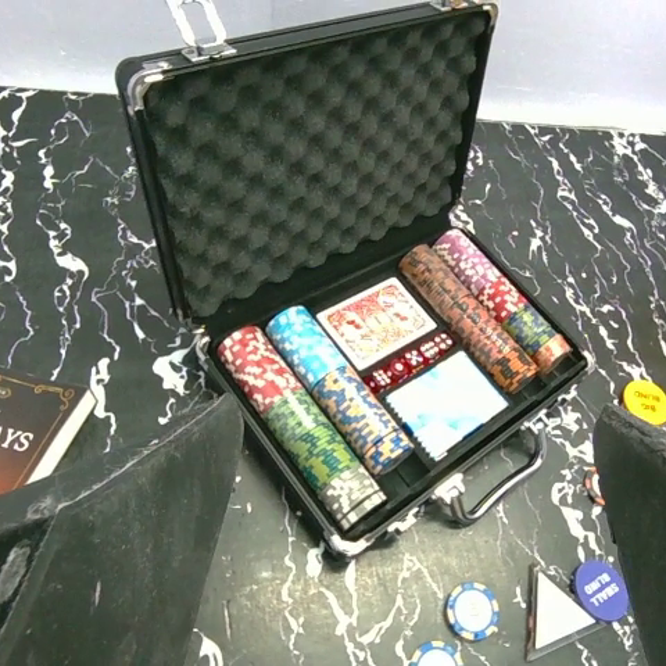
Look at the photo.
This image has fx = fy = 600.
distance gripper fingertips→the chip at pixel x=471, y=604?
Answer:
348 mm
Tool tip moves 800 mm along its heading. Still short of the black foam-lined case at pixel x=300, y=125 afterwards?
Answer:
No
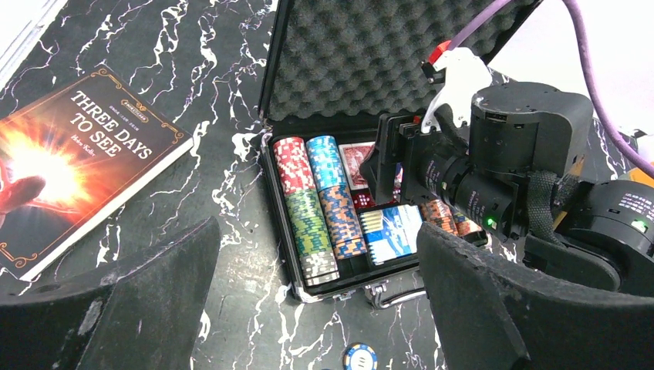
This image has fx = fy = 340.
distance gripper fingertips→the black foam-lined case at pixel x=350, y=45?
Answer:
267 mm
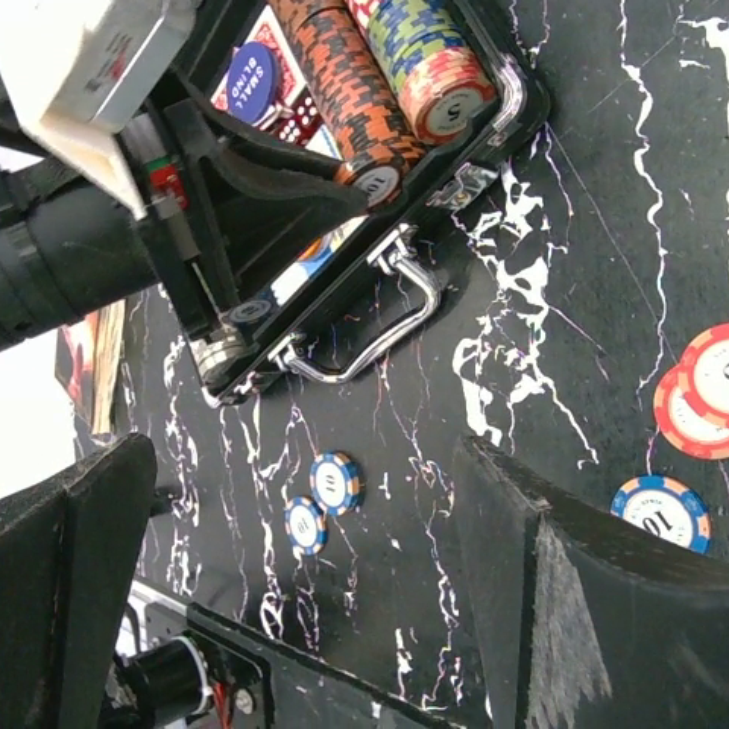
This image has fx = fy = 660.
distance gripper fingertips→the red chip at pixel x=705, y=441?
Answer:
185 mm
